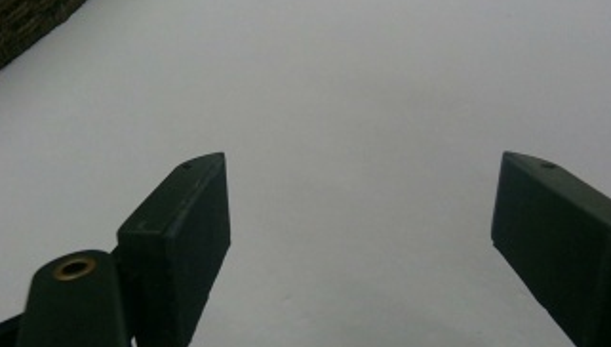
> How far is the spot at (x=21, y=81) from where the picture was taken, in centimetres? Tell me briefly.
From where the picture was taken, the spot at (x=21, y=81) is about 30.3 centimetres away.
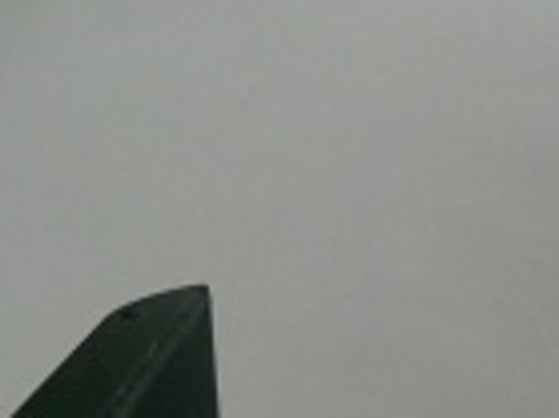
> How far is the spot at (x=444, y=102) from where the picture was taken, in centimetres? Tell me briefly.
From where the picture was taken, the spot at (x=444, y=102) is about 25.3 centimetres away.
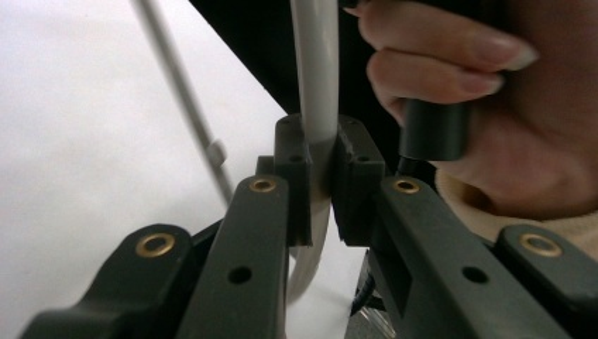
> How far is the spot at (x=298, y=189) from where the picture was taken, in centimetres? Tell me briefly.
From where the picture was taken, the spot at (x=298, y=189) is about 8.6 centimetres away.
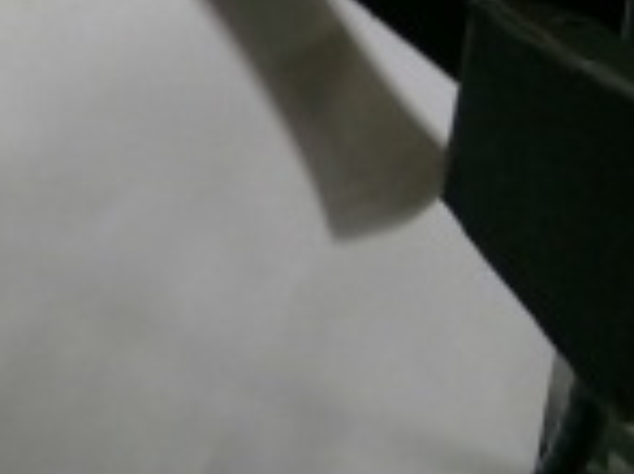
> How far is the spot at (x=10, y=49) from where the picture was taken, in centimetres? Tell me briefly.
From where the picture was taken, the spot at (x=10, y=49) is about 27.9 centimetres away.
